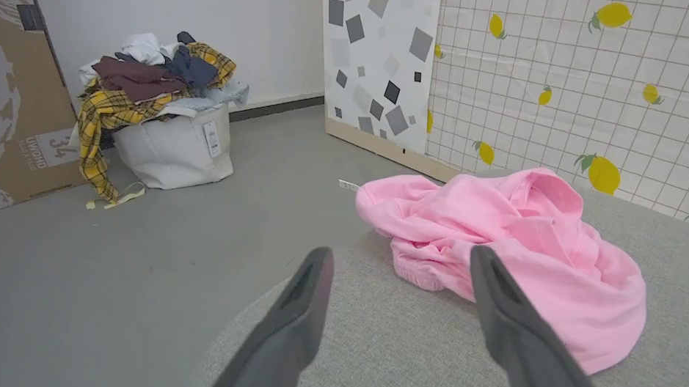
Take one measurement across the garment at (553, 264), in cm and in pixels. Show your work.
Real size ≈ 25.4 cm
Opposite edges: (386, 178), (646, 312)
Size in the image = sqrt((646 - 386)^2 + (312 - 178)^2) = 292 px
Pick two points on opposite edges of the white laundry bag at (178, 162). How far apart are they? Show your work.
Real size ≈ 22.7 cm
Opposite edges: (170, 119), (184, 187)
Size in the image = sqrt((184 - 170)^2 + (187 - 119)^2) = 69 px
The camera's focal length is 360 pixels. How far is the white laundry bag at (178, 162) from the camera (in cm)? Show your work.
Distance from the camera = focal length * real size / size in the image = 360 * 22.7 / 69 = 118.4 cm
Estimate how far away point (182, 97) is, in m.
1.042
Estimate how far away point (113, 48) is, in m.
1.259
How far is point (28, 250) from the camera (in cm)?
92.3
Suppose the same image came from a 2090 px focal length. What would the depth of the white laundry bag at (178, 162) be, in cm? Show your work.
Distance from the camera = focal length * real size / size in the image = 2090 * 22.7 / 69 = 687.6 cm
